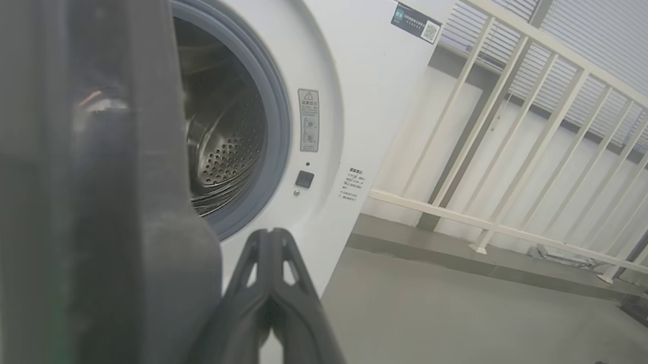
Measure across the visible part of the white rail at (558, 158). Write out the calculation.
Actual span: about 86.6 cm
Edges: (518, 238), (603, 69)
Span in the image = sqrt((603 - 518)^2 + (238 - 69)^2) = 189 px
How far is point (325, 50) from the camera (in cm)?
41.3
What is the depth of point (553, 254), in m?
2.02
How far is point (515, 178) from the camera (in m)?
1.68
